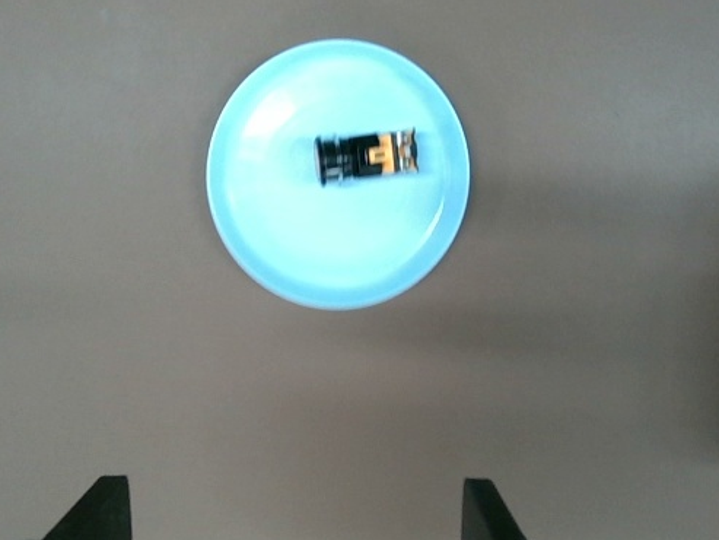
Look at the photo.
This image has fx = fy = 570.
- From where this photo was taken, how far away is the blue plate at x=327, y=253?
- 42.8 cm
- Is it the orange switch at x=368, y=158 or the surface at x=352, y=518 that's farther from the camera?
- the surface at x=352, y=518
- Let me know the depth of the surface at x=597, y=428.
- 47.1 cm
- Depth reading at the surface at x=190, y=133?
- 41.0 cm
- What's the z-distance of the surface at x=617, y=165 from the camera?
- 42.5 cm
